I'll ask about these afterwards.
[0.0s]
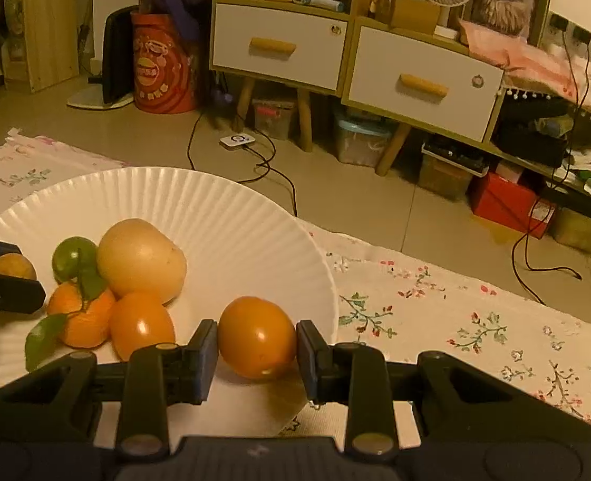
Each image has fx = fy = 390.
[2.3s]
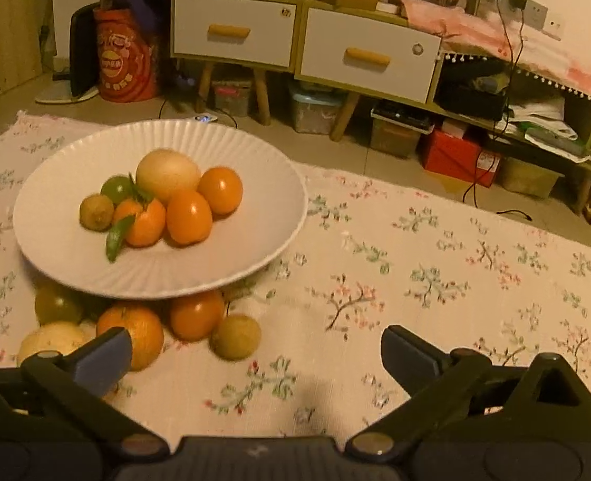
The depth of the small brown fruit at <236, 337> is 20.7 centimetres.
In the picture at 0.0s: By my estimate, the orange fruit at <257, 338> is 14.2 centimetres from the camera.
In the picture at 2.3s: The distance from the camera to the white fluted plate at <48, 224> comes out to 23.4 centimetres.
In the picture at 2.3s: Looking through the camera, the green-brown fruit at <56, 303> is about 19.9 centimetres away.
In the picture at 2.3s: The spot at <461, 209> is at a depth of 37.1 centimetres.
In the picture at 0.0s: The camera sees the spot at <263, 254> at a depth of 22.9 centimetres.
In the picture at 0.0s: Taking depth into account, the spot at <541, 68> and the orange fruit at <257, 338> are 97.8 centimetres apart.
